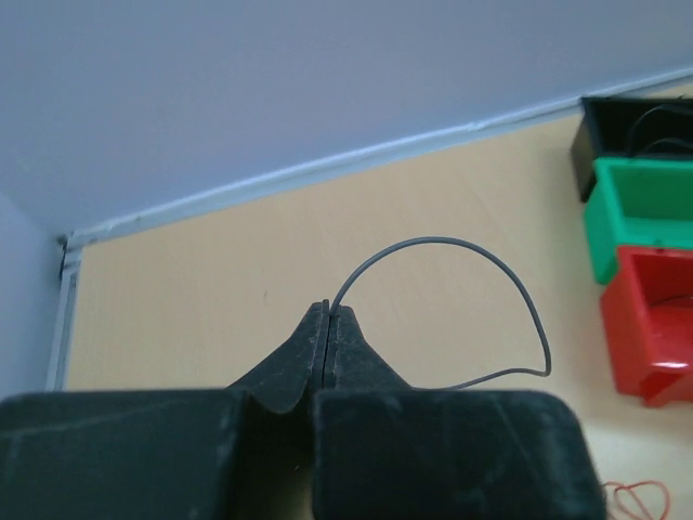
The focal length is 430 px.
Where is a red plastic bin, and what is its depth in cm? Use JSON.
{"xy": [645, 314], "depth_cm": 33.7}
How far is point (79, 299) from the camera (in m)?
0.496
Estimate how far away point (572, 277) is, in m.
0.455
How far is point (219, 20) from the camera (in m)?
0.438
